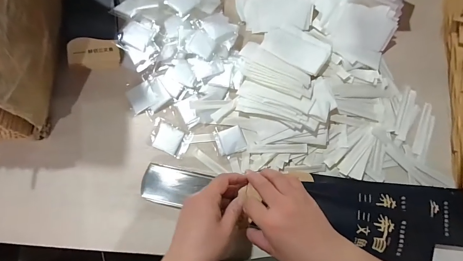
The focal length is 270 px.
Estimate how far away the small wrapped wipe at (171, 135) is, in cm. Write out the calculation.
Opposite edges: (152, 130), (188, 147)
Real size ~ 6.2 cm
Size in the image = sqrt((188 - 152)**2 + (147 - 130)**2) = 40 px
Depth = focal length * real size / size in the image = 270 * 6.2 / 40 = 41.9 cm
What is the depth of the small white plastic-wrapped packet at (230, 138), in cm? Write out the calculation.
Opposite edges: (217, 146), (244, 137)
Real size ~ 4.5 cm
Size in the image = sqrt((244 - 217)**2 + (146 - 137)**2) = 28 px
Depth = focal length * real size / size in the image = 270 * 4.5 / 28 = 43.4 cm
